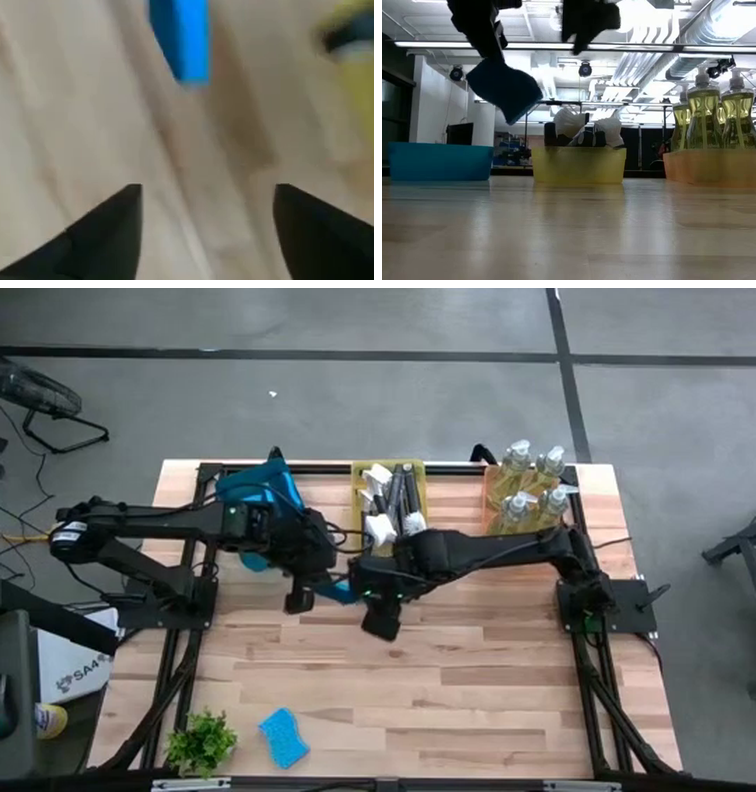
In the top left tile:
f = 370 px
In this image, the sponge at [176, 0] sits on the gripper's left.
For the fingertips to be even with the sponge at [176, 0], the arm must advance 4.2 centimetres.
